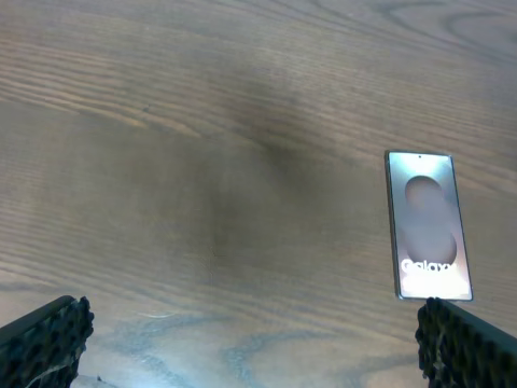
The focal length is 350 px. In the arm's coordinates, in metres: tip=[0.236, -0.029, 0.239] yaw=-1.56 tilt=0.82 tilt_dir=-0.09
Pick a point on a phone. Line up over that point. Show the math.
Phone: at (428, 238)
Where the gripper would land: (223, 324)
Error right in the image: about 0.214 m
Error up in the image: about 0.088 m
Image right, in the arm's axes = (cos(yaw), sin(yaw)) = (cos(-1.56), sin(-1.56)) = (0.011, -1.000)
Image up, in the arm's axes = (-sin(yaw), cos(yaw)) = (1.000, 0.011)
Move = error right * image right + error up * image up = 0.214 * (0.011, -1.000) + 0.088 * (1.000, 0.011) = (0.090, -0.213) m
New position = tip + move = (0.236, -0.029) + (0.090, -0.213) = (0.326, -0.242) m
Distance to move = sqrt(0.090^2 + (-0.213)^2) = 0.231 m
Lined up to begin with (within 0.02 m)? 0.231 >= 0.02, so no
